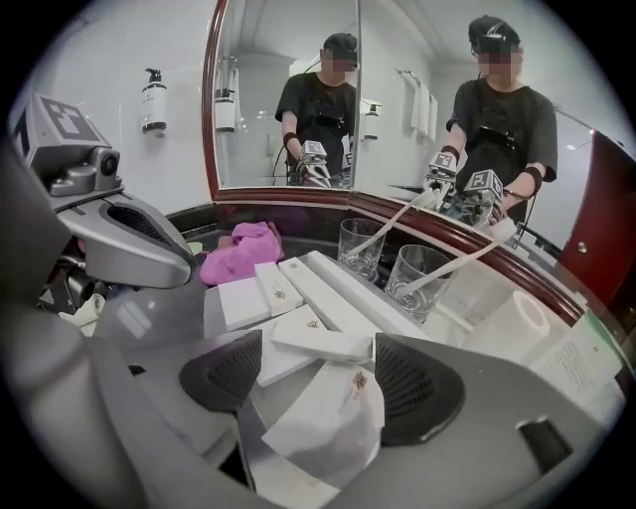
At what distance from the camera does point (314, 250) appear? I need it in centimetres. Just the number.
34.9
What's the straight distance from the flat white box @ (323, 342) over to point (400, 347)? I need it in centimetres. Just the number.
5.6
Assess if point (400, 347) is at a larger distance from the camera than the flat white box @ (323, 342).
No.
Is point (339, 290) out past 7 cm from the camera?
Yes.
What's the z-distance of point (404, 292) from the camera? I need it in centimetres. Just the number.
18.8
